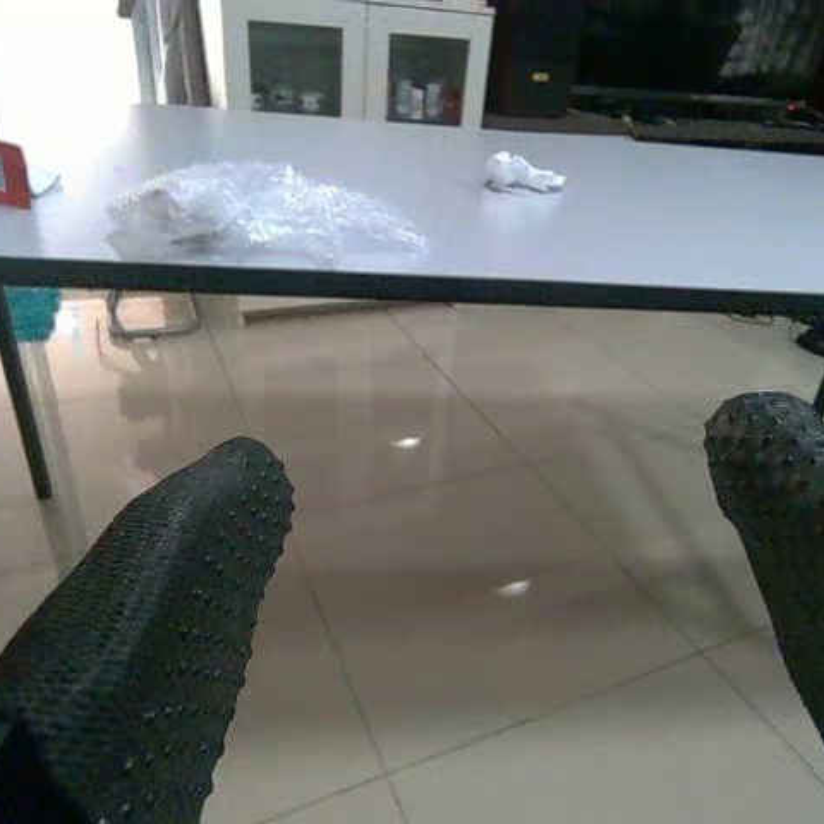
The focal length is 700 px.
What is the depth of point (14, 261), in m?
0.434
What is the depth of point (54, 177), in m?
0.571
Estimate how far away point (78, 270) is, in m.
0.440
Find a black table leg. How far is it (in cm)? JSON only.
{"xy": [24, 433], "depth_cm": 110.6}
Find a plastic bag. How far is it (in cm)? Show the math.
Pixel: (208, 206)
Edges: (116, 204), (407, 219)
Apparent size = sqrt((407 - 116)^2 + (219 - 204)^2) = 291 px
True size ≈ 20.5 cm
Distance = focal length * true size / apparent size = 700 * 20.5 / 291 = 49.3 cm
